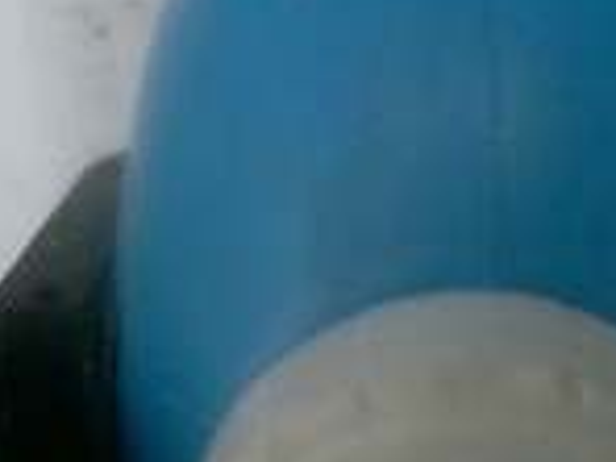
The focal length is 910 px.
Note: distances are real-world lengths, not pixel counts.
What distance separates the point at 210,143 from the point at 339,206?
0.042 ft

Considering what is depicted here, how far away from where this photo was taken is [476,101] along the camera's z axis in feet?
0.239

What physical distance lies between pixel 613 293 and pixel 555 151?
1.2cm

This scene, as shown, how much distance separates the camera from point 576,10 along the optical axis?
2.90 inches

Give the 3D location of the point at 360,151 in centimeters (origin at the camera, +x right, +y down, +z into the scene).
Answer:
(0.4, -0.7, 7.4)

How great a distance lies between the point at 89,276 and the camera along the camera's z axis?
82 mm

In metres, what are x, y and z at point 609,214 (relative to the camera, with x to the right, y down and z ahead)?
(0.025, -0.001, 0.074)

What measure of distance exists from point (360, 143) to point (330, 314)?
0.046ft

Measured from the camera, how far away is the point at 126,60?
0.336 m

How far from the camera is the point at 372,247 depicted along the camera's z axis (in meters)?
0.073

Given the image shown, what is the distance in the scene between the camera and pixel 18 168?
35.7 centimetres

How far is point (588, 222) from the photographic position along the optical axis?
0.073 metres

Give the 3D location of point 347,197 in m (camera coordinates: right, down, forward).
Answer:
(0.003, -0.003, 0.074)

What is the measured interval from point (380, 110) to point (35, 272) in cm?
3.5

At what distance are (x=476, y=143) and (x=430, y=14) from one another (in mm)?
11

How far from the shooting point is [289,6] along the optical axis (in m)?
0.076

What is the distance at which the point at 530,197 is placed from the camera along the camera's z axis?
73 mm
